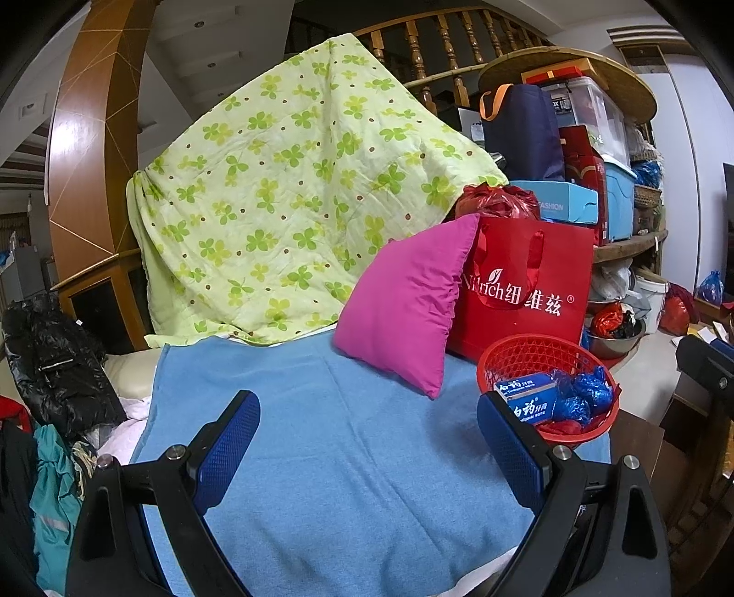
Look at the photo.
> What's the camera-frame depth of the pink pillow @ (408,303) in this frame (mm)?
574 mm
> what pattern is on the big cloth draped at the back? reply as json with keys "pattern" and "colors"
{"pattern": "clover-like flowers with small dots", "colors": ["green", "yellow", "brown"]}
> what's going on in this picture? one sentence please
a gripper with two dark jaws is reaching toward a cloth-covered seat in a cluttered home, with a cushion, a shopping bag, a plastic basket and piles of clothes and storage boxes around it.
